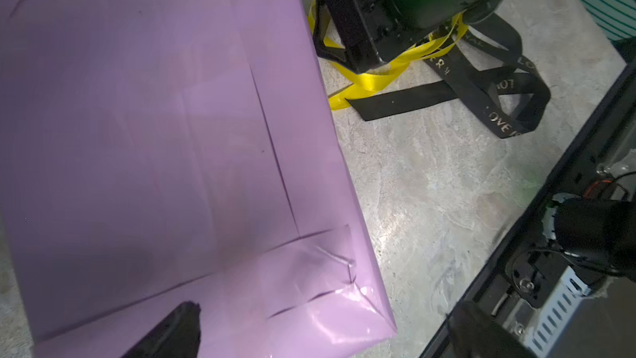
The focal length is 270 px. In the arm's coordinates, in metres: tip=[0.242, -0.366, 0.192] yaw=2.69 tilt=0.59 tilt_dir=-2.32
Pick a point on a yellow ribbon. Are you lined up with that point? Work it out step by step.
Yellow ribbon: at (369, 84)
Going straight down, the gripper lands at: (308, 269)
Gap right in the picture ≈ 0.081 m
Gap up in the picture ≈ 0.145 m
Picture right, in the arm's axes = (cos(yaw), sin(yaw)) = (cos(2.69), sin(2.69)) = (-0.900, 0.436)
Picture up, in the arm's axes = (-sin(yaw), cos(yaw)) = (-0.436, -0.900)
Move = gap right × picture right + gap up × picture up = 0.081 × (-0.900, 0.436) + 0.145 × (-0.436, -0.900) = (-0.136, -0.095) m
Target = tip + move = (0.242, -0.366) + (-0.136, -0.095) = (0.106, -0.461) m
Distance to move = √((-0.136)² + (-0.095)²) = 0.166 m
Lined up (within 0.02 m)? 0.166 ≥ 0.02, so no
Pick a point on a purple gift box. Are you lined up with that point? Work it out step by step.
Purple gift box: at (171, 180)
Going straight down, the gripper lands at: (308, 269)
Gap right in the picture ≈ -0.069 m
Gap up in the picture ≈ 0.044 m
Picture right, in the arm's axes = (cos(yaw), sin(yaw)) = (cos(2.69), sin(2.69)) = (-0.900, 0.436)
Picture up, in the arm's axes = (-sin(yaw), cos(yaw)) = (-0.436, -0.900)
Move = gap right × picture right + gap up × picture up = -0.069 × (-0.900, 0.436) + 0.044 × (-0.436, -0.900) = (0.043, -0.070) m
Target = tip + move = (0.242, -0.366) + (0.043, -0.070) = (0.285, -0.436) m
Distance to move = √(0.043² + (-0.070)²) = 0.082 m
Lined up (within 0.02 m)? 0.082 ≥ 0.02, so no
